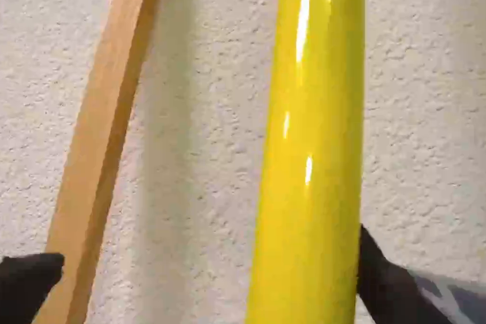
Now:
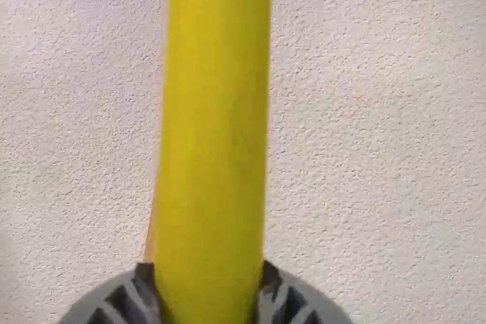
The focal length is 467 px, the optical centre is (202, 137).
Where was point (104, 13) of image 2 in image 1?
out of view
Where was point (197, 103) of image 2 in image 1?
moved
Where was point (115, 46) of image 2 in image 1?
out of view
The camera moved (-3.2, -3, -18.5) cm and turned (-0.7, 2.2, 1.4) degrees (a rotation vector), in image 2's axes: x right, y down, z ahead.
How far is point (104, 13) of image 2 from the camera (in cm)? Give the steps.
Same point in image 1: out of view, so can't triangulate
Depth by eye ≈ 49.8 cm
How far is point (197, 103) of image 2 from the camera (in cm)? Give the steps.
Same point in image 1: it moved, so can't triangulate
Depth by eye ≈ 10.8 cm
